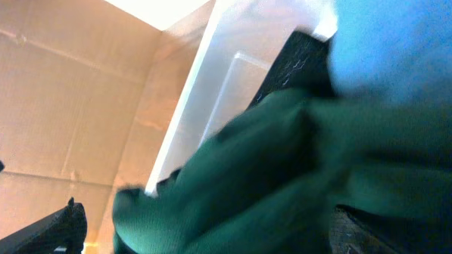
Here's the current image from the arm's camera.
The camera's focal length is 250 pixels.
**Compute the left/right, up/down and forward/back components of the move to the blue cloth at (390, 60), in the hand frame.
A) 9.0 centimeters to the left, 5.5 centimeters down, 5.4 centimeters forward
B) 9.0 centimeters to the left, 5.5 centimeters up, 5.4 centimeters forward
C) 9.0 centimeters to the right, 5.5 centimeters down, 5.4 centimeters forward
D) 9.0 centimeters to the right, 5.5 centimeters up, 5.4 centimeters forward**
D) 9.0 centimeters to the right, 5.5 centimeters up, 5.4 centimeters forward

